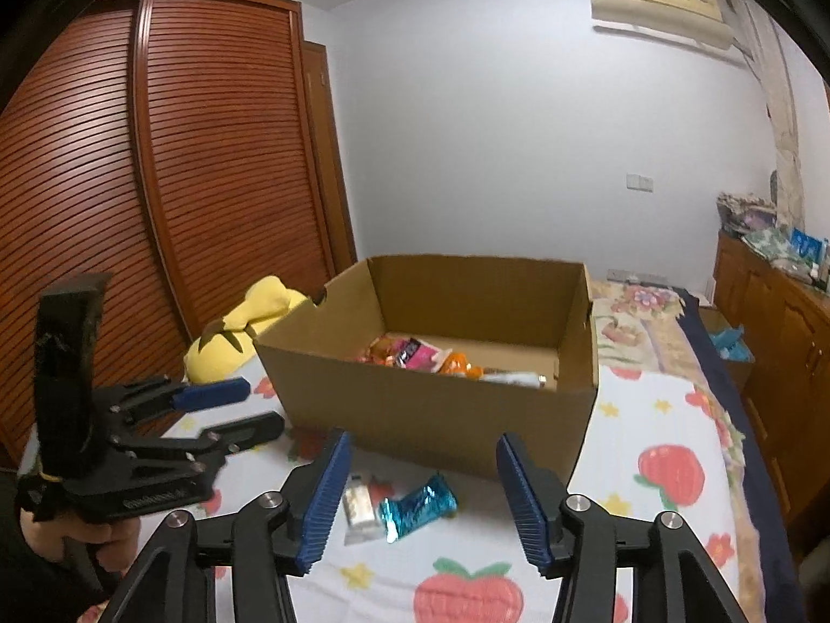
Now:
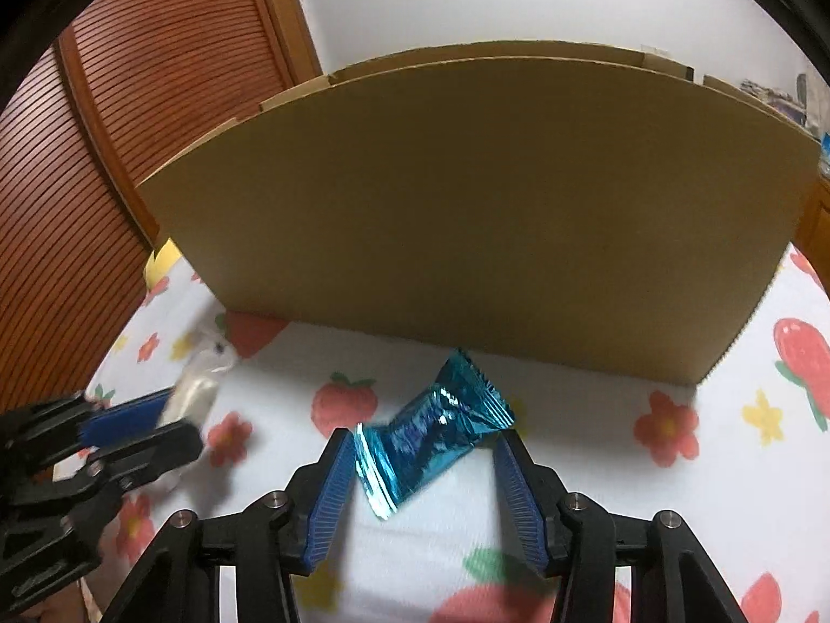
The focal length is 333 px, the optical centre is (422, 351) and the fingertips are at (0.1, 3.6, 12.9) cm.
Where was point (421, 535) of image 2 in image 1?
[410, 551]
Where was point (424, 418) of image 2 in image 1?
[418, 499]
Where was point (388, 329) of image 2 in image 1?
[401, 455]
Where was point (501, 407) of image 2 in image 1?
[453, 496]
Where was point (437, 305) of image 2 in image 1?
[427, 448]
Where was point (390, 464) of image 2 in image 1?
[399, 518]
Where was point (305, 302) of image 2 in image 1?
[348, 428]
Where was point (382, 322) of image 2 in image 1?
[398, 451]
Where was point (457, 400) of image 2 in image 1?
[434, 493]
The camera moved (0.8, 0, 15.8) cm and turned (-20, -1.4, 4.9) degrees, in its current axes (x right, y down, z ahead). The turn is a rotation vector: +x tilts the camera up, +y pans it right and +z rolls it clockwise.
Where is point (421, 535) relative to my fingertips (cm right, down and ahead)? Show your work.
In image 1: (410, 551)
Lens distortion: too large to triangulate
Depth by eye ≈ 11.3 cm
Right of the camera ≈ 0.0 cm
Down from the camera ≈ 7.0 cm
From the fingertips = (right, down, depth) − fingertips = (0.0, 7.0, 11.3) − (0.1, 3.6, 12.9) = (-0.1, 3.4, -1.6) cm
Between the fingers? no
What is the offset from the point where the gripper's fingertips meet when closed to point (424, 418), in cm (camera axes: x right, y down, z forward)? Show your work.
In image 1: (418, 499)
Lens distortion: too large to triangulate
Depth by eye ≈ 12.4 cm
Right of the camera = (x − centre x) × depth ÷ focal length = (424 − 422) × 12.4 ÷ 333 = 0.1 cm
Down from the camera = (y − centre y) × depth ÷ focal length = (418 − 351) × 12.4 ÷ 333 = 2.5 cm
From the fingertips = (right, down, depth) − fingertips = (0.1, 2.5, 12.4) − (0.1, 3.6, 12.9) = (0.0, -1.1, -0.5) cm
Between the fingers? maybe
